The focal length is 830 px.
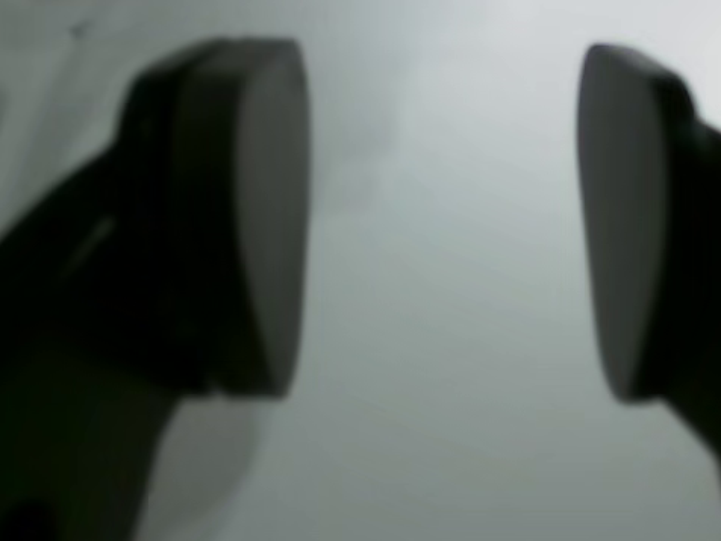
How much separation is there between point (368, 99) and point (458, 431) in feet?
0.389

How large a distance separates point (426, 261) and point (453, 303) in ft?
0.057

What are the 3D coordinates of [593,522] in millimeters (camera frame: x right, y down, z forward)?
(79, 84, 286)

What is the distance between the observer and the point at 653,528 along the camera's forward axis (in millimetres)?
291

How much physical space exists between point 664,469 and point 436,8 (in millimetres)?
187

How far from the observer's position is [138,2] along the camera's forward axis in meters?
0.284

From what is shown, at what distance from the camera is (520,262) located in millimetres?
295

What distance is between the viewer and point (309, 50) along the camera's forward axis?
29.3cm

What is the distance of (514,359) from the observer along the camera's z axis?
0.290 metres

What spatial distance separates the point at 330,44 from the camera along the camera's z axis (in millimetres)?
295

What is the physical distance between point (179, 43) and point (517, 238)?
0.136 meters

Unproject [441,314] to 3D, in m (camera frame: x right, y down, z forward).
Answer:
(0.029, 0.014, 0.287)

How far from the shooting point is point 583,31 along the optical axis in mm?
315

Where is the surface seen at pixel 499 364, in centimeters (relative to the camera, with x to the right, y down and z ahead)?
(4.8, 3.2, 28.8)

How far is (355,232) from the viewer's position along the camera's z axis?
0.939ft

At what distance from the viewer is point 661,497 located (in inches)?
11.51

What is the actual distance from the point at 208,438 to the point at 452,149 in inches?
4.98

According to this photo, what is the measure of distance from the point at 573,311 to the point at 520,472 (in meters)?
0.058
